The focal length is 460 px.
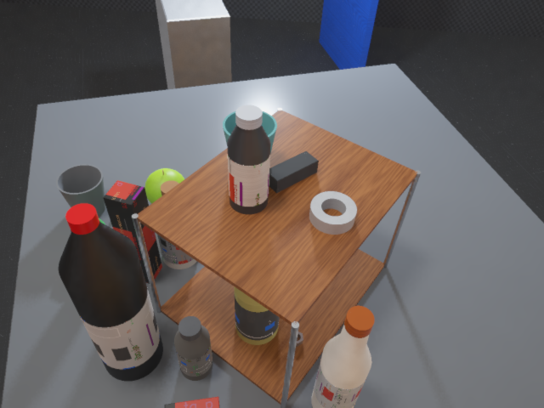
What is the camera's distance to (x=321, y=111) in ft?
3.838

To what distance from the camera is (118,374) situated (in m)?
0.651

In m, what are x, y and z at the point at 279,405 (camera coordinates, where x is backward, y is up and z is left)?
(-0.650, -0.288, -0.010)

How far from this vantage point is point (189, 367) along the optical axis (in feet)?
2.097

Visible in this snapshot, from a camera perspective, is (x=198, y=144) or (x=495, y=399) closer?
(x=495, y=399)

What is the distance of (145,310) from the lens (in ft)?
1.932

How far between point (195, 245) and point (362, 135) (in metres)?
0.669

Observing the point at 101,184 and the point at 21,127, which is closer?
the point at 101,184

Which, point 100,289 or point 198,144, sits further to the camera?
point 198,144

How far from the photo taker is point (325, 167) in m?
0.668

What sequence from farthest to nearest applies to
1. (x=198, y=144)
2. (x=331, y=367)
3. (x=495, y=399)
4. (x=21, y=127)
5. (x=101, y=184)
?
(x=21, y=127)
(x=198, y=144)
(x=101, y=184)
(x=495, y=399)
(x=331, y=367)

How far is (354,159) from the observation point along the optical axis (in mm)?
683

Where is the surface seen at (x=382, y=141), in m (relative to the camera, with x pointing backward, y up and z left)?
(-1.092, 0.150, -0.266)

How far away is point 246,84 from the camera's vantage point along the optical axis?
124.8 centimetres

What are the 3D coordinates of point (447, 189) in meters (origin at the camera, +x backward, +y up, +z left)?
(-0.983, 0.032, -0.378)

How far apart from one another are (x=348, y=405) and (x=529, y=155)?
210.5cm

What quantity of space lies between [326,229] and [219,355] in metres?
0.276

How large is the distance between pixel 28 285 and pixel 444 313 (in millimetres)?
704

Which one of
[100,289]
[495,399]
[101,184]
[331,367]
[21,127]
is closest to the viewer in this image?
[100,289]

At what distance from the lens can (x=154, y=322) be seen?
24.91 inches

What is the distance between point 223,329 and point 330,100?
2.347ft

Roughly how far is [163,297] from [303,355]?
0.824 ft

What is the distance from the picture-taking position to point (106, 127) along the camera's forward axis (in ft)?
3.575
